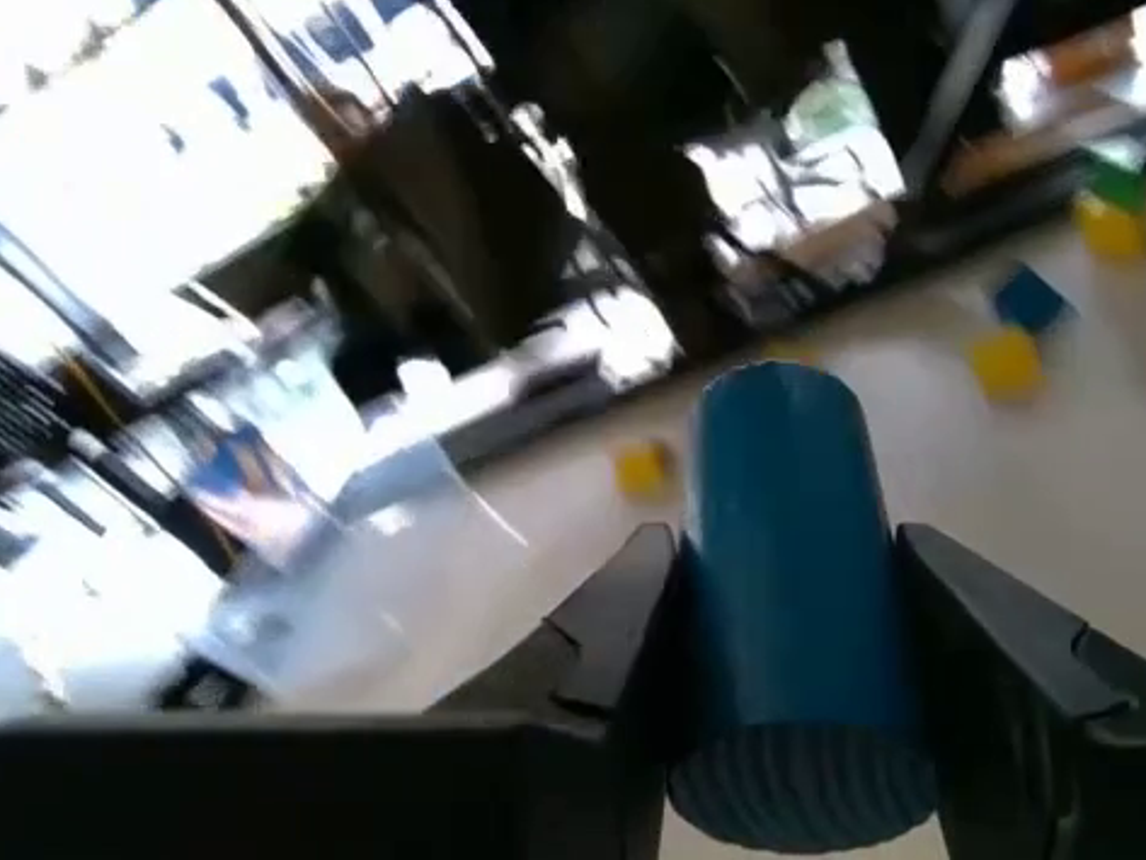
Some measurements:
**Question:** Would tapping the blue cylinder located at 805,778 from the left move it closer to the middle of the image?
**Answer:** no

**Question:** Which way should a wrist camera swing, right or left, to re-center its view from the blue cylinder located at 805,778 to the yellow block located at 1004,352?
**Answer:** right

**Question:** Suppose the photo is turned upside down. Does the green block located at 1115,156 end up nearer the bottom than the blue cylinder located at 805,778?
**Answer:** yes

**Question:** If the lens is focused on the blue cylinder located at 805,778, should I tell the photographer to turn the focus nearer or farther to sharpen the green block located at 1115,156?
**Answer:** farther

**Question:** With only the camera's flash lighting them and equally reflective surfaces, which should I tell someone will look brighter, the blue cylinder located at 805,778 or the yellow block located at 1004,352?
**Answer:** the blue cylinder

